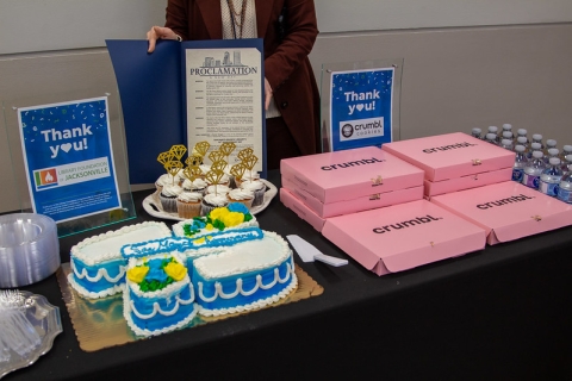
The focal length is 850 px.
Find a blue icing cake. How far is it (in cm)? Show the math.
Location: (201, 263)
Endpoints: (68, 278), (292, 263)
Span in the image = √((292 − 68)² + (278 − 263)²) = 225 px
True span ≈ 50.6 cm
Depth = focal length × true span ÷ span in the image = 850 × 50.6 ÷ 225 = 191.2 cm
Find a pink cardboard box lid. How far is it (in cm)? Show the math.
Location: (403, 236)
Endpoints: (324, 236), (485, 236)
Span in the image = 485 − 324 = 161 px
True span ≈ 40.3 cm
Depth = focal length × true span ÷ span in the image = 850 × 40.3 ÷ 161 = 212.8 cm
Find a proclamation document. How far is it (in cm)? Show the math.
Location: (225, 99)
Endpoints: (216, 49), (237, 162)
Span in the image = √((237 − 216)² + (162 − 49)²) = 115 px
True span ≈ 33.6 cm
Depth = focal length × true span ÷ span in the image = 850 × 33.6 ÷ 115 = 248.3 cm
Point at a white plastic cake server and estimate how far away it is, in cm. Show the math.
Location: (312, 251)
Endpoints: (286, 237), (347, 263)
Span in the image = √((347 − 286)² + (263 − 237)²) = 66 px
True span ≈ 16.5 cm
Depth = focal length × true span ÷ span in the image = 850 × 16.5 ÷ 66 = 212.5 cm
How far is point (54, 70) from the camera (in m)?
3.261
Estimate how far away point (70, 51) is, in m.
3.281
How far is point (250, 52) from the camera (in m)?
2.470
